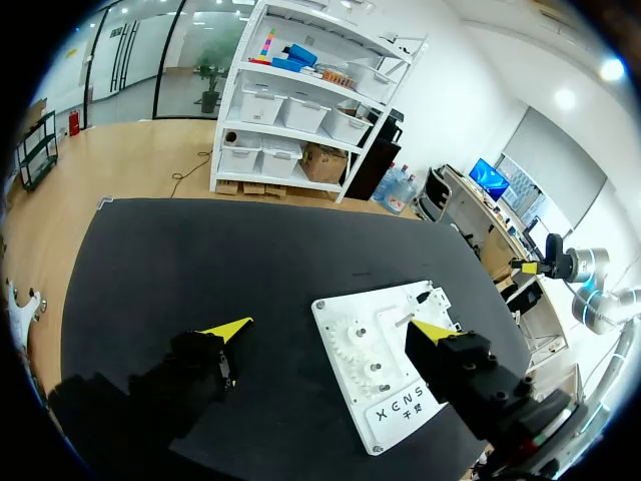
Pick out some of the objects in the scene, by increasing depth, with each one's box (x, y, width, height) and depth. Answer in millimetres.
1. white gear board: [311, 281, 145, 175], 229 mm
2. white plastic bin: [240, 84, 47, 41], 1034 mm
3. white metal shelf: [222, 107, 141, 47], 1036 mm
4. white plastic bin: [348, 62, 50, 40], 1128 mm
5. white plastic bin: [282, 92, 50, 41], 1179 mm
6. white metal shelf: [238, 62, 148, 49], 1214 mm
7. office chair: [413, 168, 39, 54], 1231 mm
8. white plastic bin: [219, 132, 43, 41], 1272 mm
9. white plastic bin: [323, 107, 50, 38], 1365 mm
10. white plastic bin: [261, 137, 41, 40], 1366 mm
11. brown cardboard box: [300, 143, 48, 40], 1571 mm
12. white metal shelf: [217, 161, 125, 31], 1596 mm
13. large water bottle: [372, 162, 36, 40], 2010 mm
14. large water bottle: [384, 174, 33, 40], 2017 mm
15. computer monitor: [470, 158, 40, 43], 2381 mm

